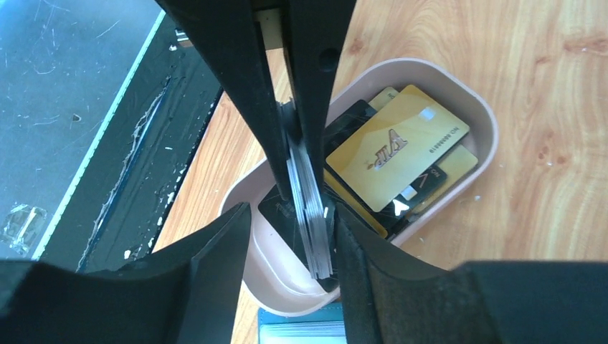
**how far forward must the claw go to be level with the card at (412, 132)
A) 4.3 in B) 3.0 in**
B

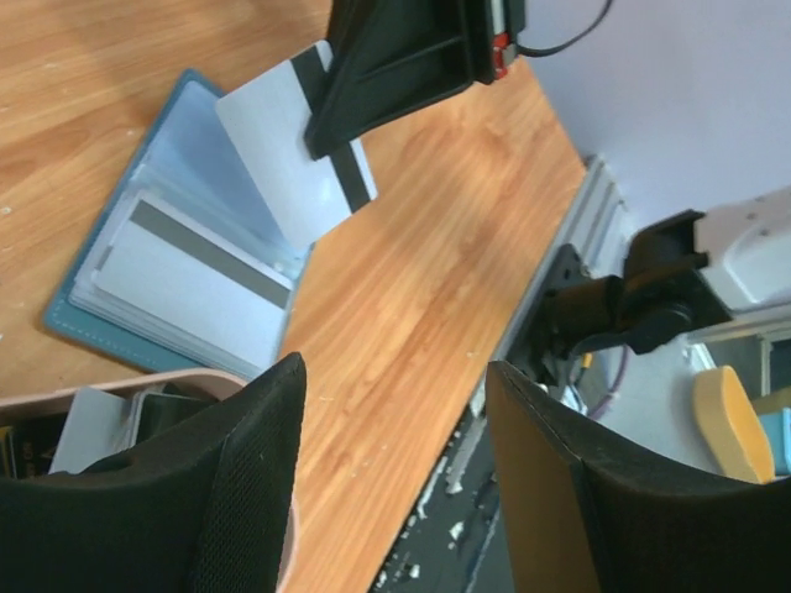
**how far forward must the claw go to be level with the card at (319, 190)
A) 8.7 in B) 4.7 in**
B

